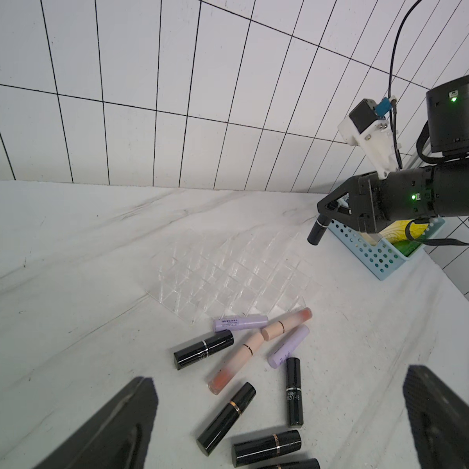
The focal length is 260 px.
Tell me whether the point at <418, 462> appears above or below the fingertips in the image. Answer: Below.
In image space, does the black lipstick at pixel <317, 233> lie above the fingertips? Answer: Yes.
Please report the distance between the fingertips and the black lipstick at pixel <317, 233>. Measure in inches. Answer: 10.9 in.
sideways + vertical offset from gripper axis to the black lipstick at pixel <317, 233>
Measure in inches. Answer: 2.8 in to the right; 2.8 in down.
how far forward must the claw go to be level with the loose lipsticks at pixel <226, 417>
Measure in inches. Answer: 4.5 in.
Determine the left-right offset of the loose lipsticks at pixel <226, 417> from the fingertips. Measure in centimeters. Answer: 4.3 cm to the left.
